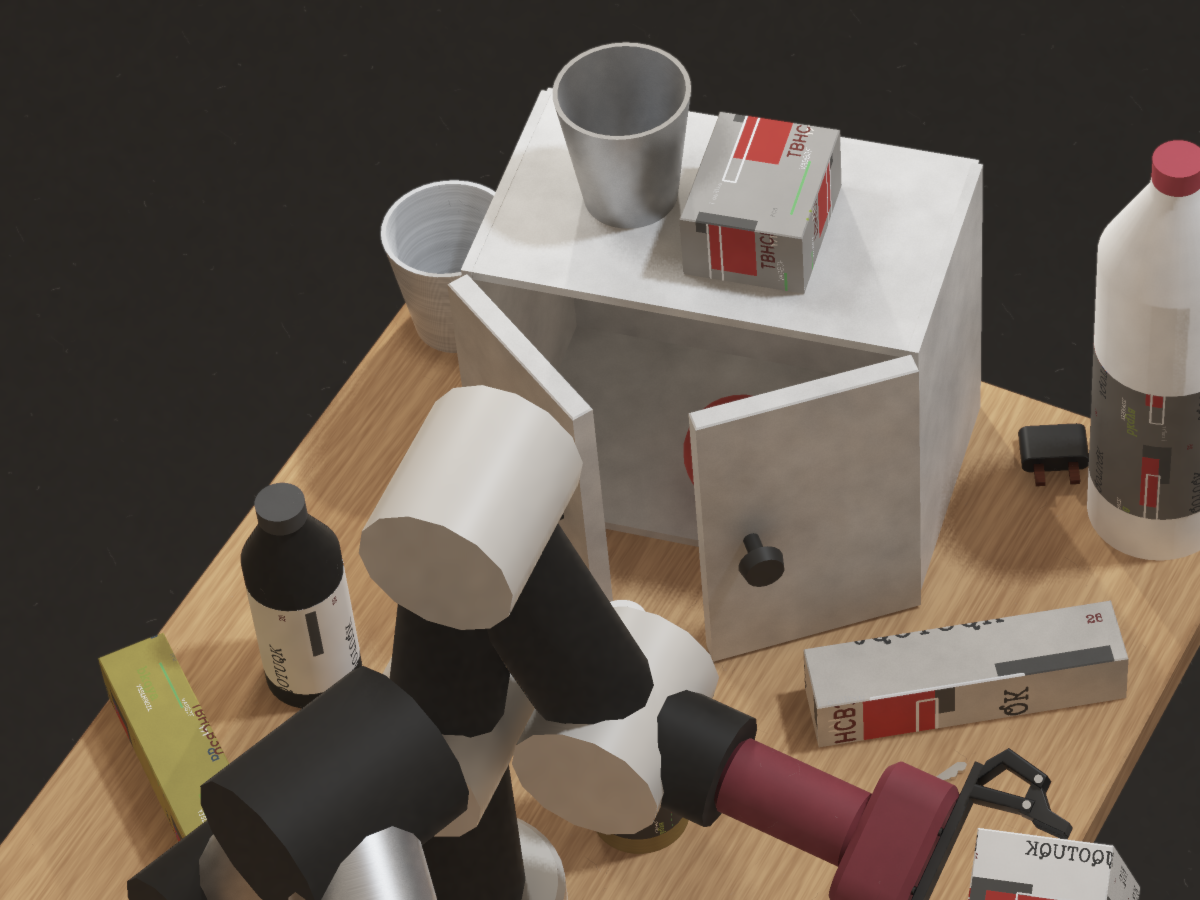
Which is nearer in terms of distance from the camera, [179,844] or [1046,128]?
[179,844]

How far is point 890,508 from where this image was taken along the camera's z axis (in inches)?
91.62

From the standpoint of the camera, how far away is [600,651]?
203.3 centimetres

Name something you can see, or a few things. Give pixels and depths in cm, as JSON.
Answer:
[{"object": "cup", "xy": [625, 130], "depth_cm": 234.9}, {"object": "charger", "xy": [1054, 450], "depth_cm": 246.6}]

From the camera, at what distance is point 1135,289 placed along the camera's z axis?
224.9 centimetres

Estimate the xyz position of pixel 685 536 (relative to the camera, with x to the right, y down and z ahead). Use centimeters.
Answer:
(5.4, 5.5, 245.0)

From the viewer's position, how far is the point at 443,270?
2.600 metres

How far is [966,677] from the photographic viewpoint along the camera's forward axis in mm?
2320

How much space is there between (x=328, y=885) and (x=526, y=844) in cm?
38.9

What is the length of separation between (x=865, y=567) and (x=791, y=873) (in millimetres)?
201

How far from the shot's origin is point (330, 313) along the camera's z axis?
383.2cm

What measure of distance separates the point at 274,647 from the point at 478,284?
253 millimetres

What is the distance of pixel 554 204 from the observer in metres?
2.349

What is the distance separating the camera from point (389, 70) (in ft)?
13.299

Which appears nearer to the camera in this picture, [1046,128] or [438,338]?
[438,338]

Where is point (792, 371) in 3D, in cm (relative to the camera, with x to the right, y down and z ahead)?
(12.6, -5.1, 253.5)

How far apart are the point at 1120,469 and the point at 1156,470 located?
0.025m

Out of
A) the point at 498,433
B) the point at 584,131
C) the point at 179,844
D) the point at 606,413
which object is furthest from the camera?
the point at 606,413
